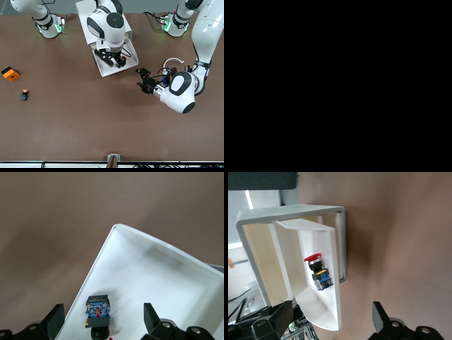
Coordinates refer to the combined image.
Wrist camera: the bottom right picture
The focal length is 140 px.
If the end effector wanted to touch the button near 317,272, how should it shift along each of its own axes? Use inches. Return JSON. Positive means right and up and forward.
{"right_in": -1.6, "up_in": 0.8, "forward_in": 4.9}
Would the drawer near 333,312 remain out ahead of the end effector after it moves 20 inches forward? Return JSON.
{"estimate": false}
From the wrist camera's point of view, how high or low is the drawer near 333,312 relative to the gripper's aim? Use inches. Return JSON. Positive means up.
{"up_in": -3.9}
